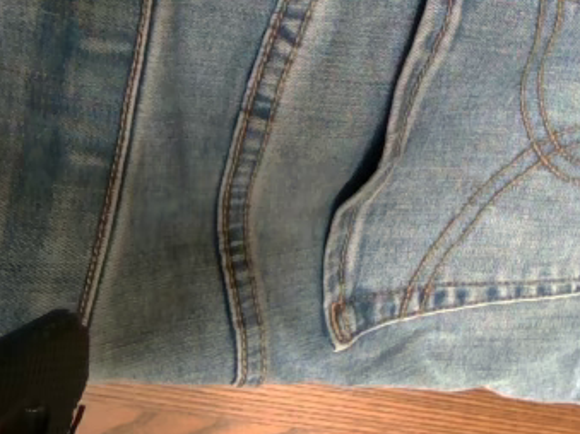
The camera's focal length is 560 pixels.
Would you say the pocket located at [517, 195] is left or right of the gripper? Reply in plain English. The pocket located at [517, 195]? right.
whats the distance gripper tips -> the denim located at [358, 50]
Reply in plain English. About 9 centimeters.
What's the approach-axis offset to the pocket located at [517, 195] from the fingertips? Reply in plain English. The pocket located at [517, 195] is 11 centimeters ahead.
